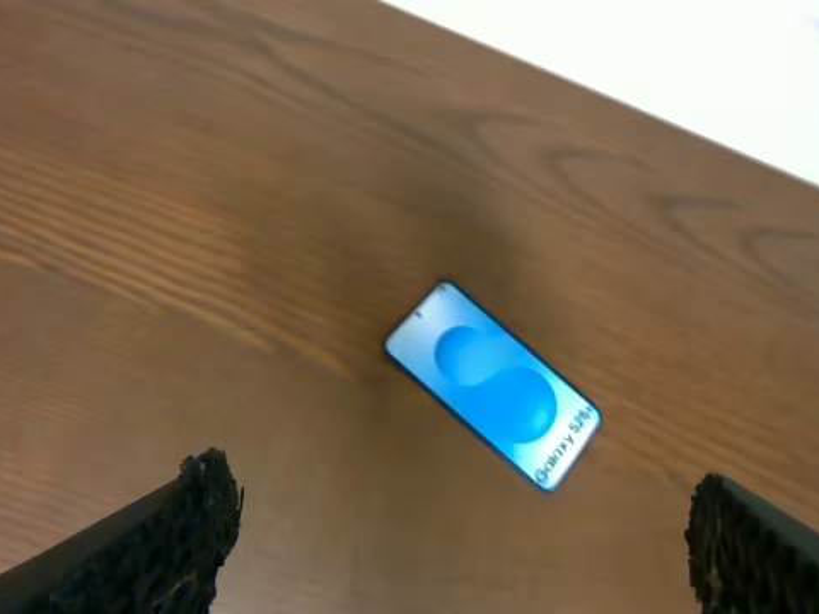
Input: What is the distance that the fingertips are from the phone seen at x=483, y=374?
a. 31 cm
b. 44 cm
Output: a
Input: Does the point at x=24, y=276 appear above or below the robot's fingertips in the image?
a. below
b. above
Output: b
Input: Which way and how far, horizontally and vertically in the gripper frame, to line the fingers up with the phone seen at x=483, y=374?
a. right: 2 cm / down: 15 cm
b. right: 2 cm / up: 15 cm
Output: a
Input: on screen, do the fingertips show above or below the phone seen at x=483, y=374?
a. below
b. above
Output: a
